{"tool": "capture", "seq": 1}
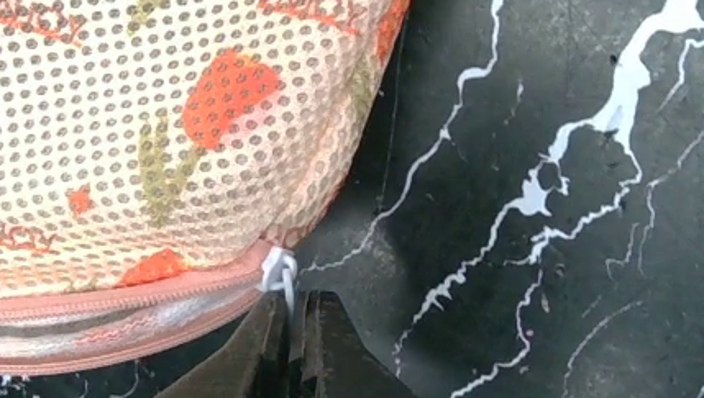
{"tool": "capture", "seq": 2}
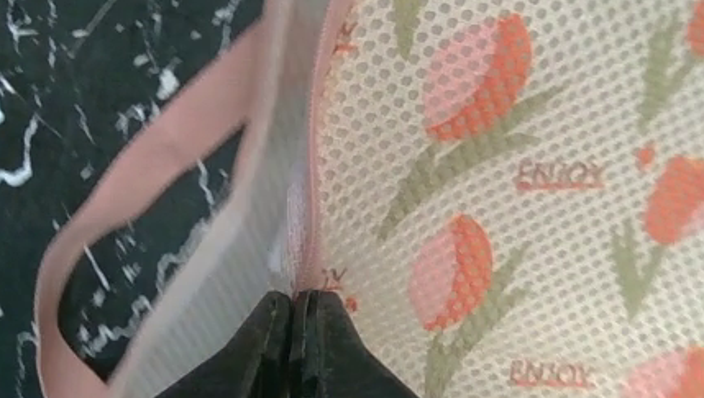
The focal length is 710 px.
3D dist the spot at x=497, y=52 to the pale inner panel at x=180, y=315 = 12.3 centimeters.
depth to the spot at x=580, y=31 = 17.7 centimeters.
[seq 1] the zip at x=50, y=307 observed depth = 13.9 centimeters.
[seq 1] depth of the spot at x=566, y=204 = 18.8 centimeters.
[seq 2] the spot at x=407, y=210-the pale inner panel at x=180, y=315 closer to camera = The spot at x=407, y=210.
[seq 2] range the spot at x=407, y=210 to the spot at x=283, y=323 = 6.8 centimeters.
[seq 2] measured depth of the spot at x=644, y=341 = 19.0 centimeters.
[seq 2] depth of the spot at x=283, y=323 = 11.9 centimeters.
